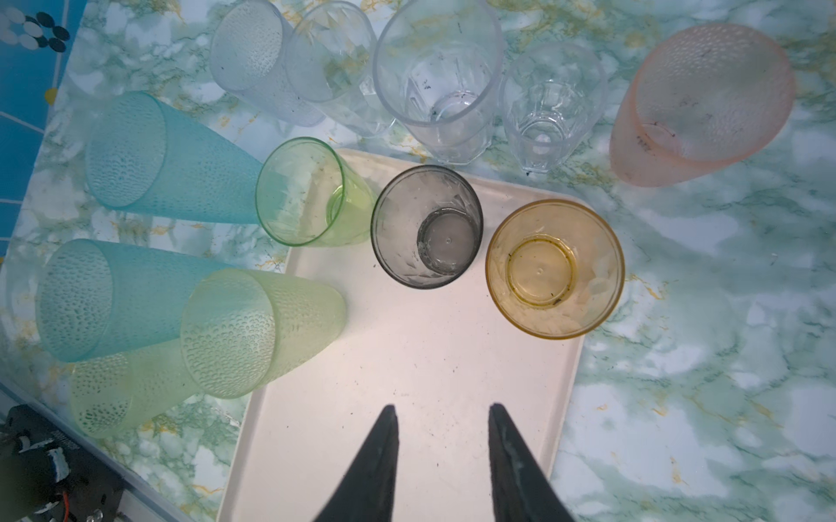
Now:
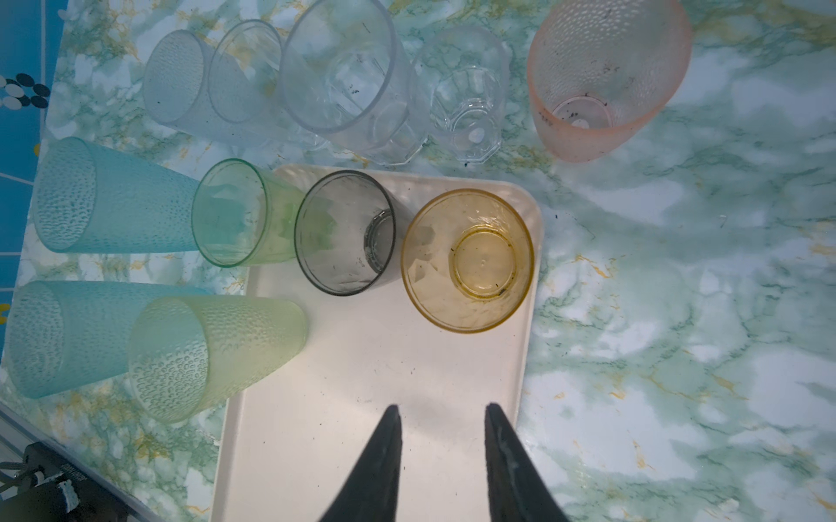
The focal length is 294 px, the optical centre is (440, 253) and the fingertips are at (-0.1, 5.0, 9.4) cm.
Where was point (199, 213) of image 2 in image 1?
[264, 188]
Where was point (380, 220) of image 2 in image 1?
[437, 217]
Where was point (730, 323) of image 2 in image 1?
[772, 354]
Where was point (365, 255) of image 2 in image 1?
[417, 250]
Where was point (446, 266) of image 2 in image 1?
[503, 270]
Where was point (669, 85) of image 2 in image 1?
[763, 128]
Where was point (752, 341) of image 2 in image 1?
[791, 373]
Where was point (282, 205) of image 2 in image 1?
[351, 190]
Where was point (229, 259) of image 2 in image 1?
[289, 237]
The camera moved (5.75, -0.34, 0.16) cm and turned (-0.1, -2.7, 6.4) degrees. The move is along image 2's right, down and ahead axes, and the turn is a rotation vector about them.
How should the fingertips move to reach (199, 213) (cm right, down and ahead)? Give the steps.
In image 1: (264, 188)
Lens distortion: small
Without the rotation = (264, 188) rotated by (0.1, 2.7, -6.4) degrees = (276, 208)
Parallax in x = 276 - 199 = 77 px
Pixels from centre = 276 - 440 = -164 px
Depth = (focal length × move right - pixels from centre × move ahead) / parallax = (294 × 5.75 - (-164) × 0.16) / 77 = (1690.5 - (-26.24)) / 77 = 1716.74 / 77 = 22.3 cm
Right of the camera ≈ -18.5 cm
Down from the camera ≈ -2.8 cm
Offset = (right, down, depth) - fingertips = (-18.5, -2.8, 22.3) - (-0.1, 5.0, 9.4) = (-18.4, -7.8, 12.9) cm
Would closing now pinch that exact spot? no
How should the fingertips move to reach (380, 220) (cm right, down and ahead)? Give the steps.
In image 1: (437, 217)
Lens distortion: small
Without the rotation = (437, 217) rotated by (0.1, 2.7, -6.4) degrees = (447, 216)
Parallax in x = 447 - 380 = 67 px
Pixels from centre = 447 - 440 = 7 px
Depth = (focal length × move right - pixels from centre × move ahead) / parallax = (294 × 5.75 - 7 × 0.16) / 67 = (1690.5 - 1.12) / 67 = 1689.38 / 67 = 25.2 cm
Right of the camera ≈ -5.2 cm
Down from the camera ≈ -2.6 cm
Offset = (right, down, depth) - fingertips = (-5.2, -2.6, 25.2) - (-0.1, 5.0, 9.4) = (-5.1, -7.6, 15.8) cm
Would closing now pinch that exact spot? no
